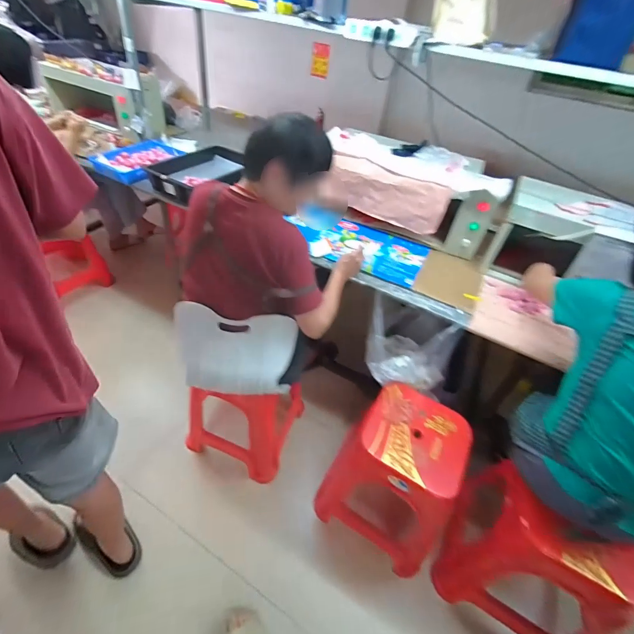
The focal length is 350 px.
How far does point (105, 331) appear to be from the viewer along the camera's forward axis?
1437mm

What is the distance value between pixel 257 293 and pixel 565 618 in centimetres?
127.9

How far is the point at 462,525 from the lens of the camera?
137.9 centimetres

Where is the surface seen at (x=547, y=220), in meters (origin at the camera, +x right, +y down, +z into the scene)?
(0.726, -0.310, 1.104)

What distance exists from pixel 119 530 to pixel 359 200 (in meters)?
1.377

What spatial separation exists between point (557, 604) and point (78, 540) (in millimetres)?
1455

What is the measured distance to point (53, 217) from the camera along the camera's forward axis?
1.809ft

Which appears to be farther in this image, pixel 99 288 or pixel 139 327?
pixel 99 288

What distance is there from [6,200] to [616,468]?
1222mm

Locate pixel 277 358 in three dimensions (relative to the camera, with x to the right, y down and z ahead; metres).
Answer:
(-0.116, 0.115, 1.012)

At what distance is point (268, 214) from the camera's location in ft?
2.615

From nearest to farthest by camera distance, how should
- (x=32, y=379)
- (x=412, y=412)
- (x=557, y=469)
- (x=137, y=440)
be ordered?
(x=32, y=379)
(x=557, y=469)
(x=412, y=412)
(x=137, y=440)

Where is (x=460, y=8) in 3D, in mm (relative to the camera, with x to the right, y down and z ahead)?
(432, -935, 995)

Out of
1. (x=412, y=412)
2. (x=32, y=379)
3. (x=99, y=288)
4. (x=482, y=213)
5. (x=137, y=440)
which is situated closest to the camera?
(x=32, y=379)

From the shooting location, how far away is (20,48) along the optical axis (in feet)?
4.313

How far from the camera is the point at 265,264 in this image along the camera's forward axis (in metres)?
0.820

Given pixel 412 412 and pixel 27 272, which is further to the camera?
pixel 412 412

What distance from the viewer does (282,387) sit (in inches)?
41.77

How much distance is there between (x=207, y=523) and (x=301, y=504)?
400 mm

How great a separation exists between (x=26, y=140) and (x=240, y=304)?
545 millimetres

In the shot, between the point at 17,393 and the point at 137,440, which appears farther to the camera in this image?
the point at 137,440

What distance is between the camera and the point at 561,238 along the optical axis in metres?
1.110

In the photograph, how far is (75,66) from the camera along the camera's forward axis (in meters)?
1.665
